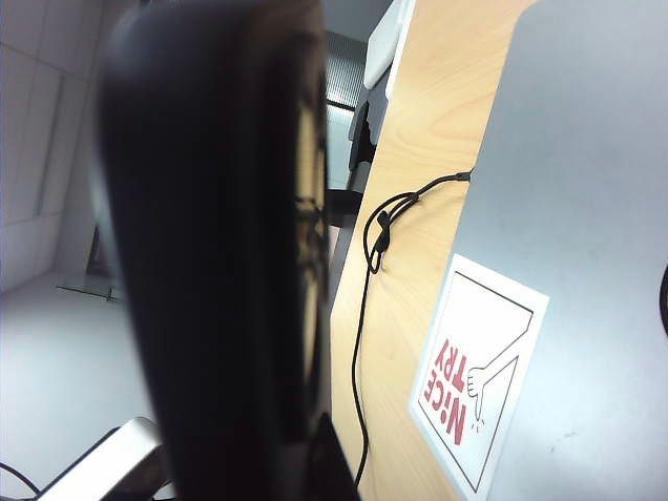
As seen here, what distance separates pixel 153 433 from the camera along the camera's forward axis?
20.2cm

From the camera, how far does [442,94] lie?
0.41m

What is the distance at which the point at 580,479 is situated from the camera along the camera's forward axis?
14.0 cm

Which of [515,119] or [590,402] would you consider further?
[515,119]

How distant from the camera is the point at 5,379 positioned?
3183 millimetres

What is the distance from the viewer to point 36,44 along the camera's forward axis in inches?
143.29

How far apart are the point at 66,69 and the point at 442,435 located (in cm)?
473.9

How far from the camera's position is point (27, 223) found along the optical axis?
4101 mm

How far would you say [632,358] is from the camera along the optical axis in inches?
5.18

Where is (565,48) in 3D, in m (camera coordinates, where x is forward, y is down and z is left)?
(0.199, -0.084, -0.097)

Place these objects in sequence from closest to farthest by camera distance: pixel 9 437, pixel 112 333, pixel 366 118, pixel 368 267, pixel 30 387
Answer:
pixel 368 267 < pixel 366 118 < pixel 9 437 < pixel 30 387 < pixel 112 333

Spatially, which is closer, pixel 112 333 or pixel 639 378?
pixel 639 378

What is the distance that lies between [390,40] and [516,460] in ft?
10.42

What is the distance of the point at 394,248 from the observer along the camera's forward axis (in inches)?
17.56

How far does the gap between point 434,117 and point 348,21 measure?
13.172 ft

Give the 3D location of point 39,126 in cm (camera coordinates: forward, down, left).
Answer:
(391.9, -100.5, 238.7)

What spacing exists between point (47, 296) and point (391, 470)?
4648 millimetres

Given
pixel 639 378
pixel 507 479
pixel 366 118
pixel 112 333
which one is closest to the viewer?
pixel 639 378

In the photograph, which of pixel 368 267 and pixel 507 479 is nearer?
pixel 507 479

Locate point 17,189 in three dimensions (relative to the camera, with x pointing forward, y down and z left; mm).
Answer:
(3851, -485, 2520)

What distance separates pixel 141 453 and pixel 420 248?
250 millimetres

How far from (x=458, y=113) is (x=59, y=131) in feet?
15.19

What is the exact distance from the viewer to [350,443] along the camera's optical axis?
440 mm
